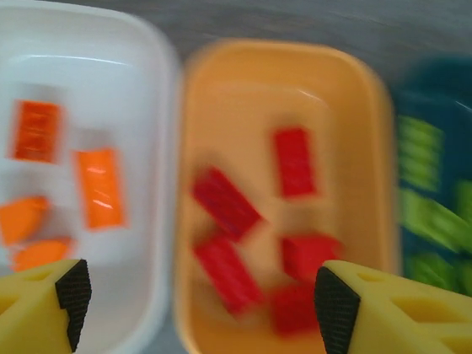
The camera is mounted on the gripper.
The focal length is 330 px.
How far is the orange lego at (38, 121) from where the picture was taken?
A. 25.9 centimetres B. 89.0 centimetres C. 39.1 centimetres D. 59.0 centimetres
A.
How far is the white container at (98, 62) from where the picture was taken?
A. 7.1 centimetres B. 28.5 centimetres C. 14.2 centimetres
B.
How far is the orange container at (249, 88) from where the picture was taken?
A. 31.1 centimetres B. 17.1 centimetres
A.
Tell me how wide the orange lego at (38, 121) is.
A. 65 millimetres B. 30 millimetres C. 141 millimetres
B.
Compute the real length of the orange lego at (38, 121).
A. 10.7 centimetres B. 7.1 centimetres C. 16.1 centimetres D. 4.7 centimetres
D.
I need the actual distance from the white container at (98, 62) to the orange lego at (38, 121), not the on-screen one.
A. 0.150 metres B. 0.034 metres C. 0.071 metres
C.
